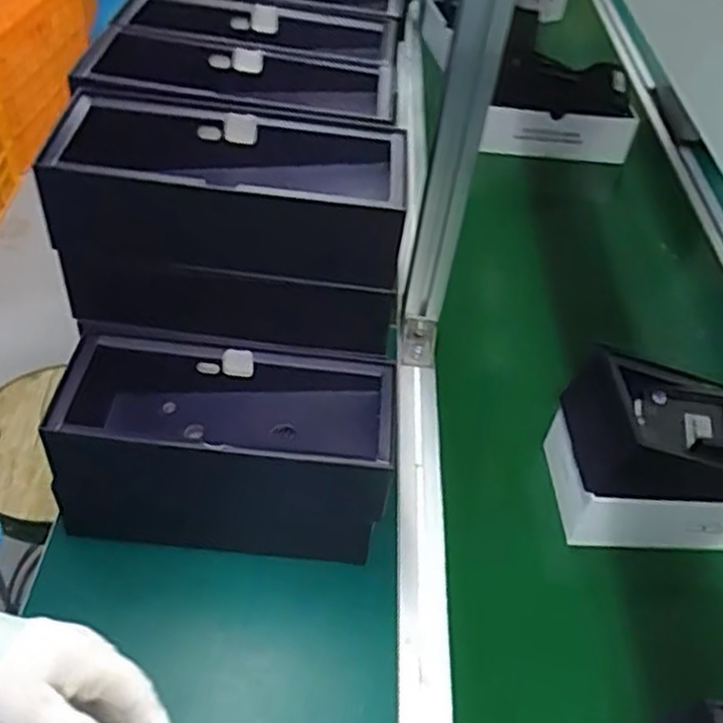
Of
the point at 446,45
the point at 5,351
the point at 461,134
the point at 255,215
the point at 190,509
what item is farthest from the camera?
the point at 5,351

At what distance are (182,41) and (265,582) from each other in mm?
479

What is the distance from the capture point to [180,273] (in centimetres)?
56.1

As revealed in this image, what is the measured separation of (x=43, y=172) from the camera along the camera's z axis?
20.04 inches

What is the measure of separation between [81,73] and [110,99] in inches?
1.33

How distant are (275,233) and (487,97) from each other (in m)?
0.591

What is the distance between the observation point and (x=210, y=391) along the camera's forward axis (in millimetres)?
622

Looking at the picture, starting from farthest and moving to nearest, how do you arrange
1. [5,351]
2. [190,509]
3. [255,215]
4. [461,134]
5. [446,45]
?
[5,351] > [446,45] > [461,134] > [190,509] > [255,215]

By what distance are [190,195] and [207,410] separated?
0.626 ft

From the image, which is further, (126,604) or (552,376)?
(552,376)

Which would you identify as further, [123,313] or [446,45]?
[446,45]

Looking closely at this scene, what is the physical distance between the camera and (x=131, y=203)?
20.65 inches

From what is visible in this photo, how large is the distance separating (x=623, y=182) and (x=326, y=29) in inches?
22.97

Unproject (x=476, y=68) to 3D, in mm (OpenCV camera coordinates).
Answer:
(152, -387, 1002)

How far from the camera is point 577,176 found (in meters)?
1.177

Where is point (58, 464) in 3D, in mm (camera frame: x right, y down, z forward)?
(-224, 76, 549)

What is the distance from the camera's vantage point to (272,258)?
0.550 metres

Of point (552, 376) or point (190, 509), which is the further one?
point (552, 376)

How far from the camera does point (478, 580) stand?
676 mm

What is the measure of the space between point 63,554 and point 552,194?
91.9 cm

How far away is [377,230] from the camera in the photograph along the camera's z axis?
530 millimetres

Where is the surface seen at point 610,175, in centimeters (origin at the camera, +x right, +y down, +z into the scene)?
(38.2, -28.5, 115.9)

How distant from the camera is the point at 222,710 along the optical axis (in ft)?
1.766
